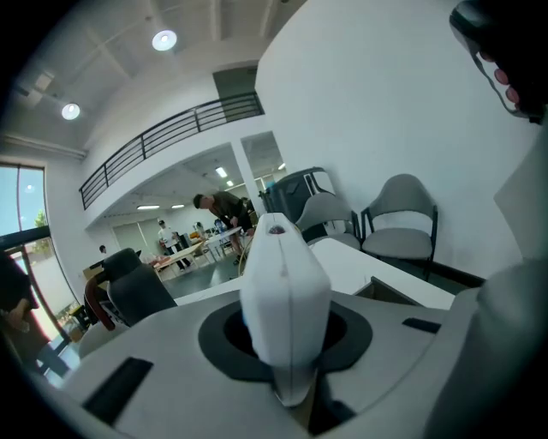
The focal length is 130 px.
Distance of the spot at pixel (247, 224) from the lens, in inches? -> 80.0 in
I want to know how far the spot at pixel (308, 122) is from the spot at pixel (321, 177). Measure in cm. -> 82.9 cm
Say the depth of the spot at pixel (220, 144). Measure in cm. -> 243.8 cm
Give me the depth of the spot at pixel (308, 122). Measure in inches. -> 56.8 in
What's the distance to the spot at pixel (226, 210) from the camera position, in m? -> 1.931 m
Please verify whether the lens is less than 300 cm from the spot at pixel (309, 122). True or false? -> true
